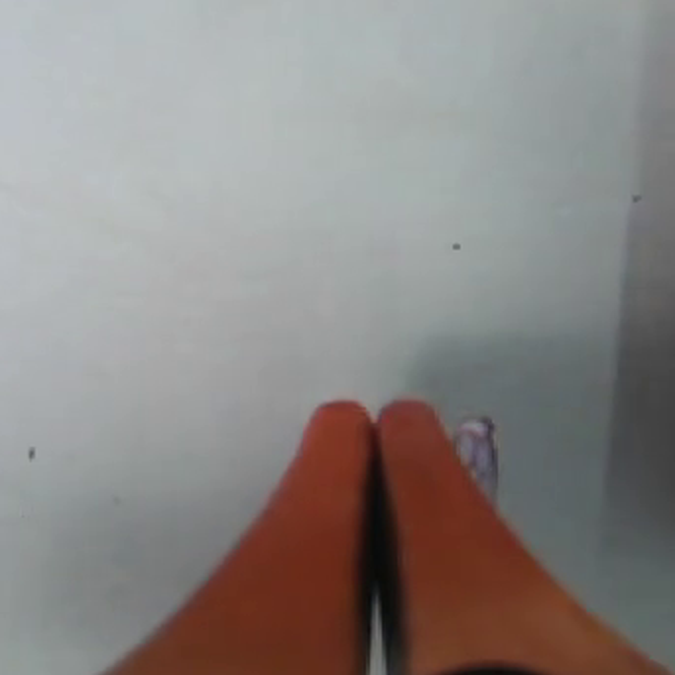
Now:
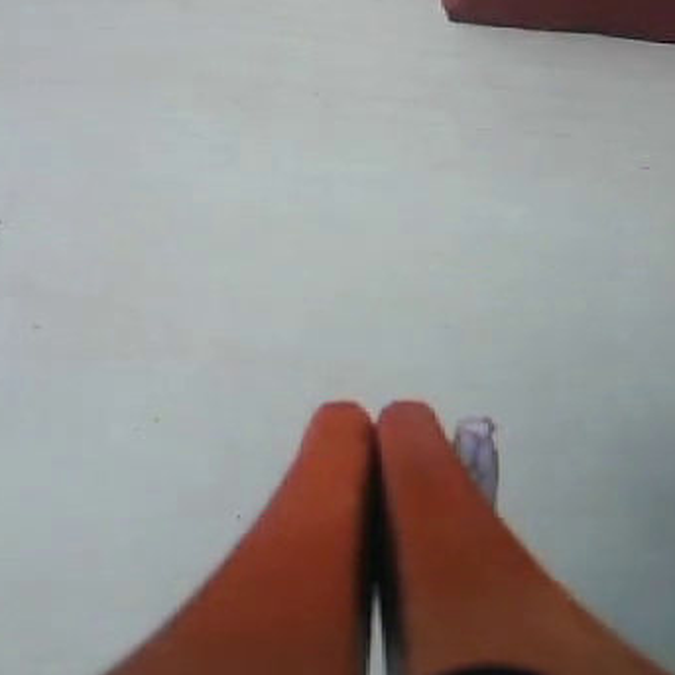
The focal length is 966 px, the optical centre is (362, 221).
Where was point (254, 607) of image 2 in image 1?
on the gripper
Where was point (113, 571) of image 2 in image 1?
out of view
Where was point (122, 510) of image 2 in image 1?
out of view
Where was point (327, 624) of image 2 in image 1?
on the gripper
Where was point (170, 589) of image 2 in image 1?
out of view
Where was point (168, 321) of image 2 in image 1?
out of view
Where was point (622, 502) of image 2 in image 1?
out of view
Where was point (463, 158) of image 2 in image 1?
out of view
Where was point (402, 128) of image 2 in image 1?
out of view
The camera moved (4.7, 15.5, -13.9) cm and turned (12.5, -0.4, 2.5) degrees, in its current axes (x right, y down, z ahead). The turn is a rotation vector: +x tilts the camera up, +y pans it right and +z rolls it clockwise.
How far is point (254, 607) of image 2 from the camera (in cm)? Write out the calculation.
In image 1: it moves with the camera, so can't triangulate
Depth by eye ≈ 7.4 cm
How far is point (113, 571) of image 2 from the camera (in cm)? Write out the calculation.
In image 1: out of view, so can't triangulate
Depth by eye ≈ 24.7 cm
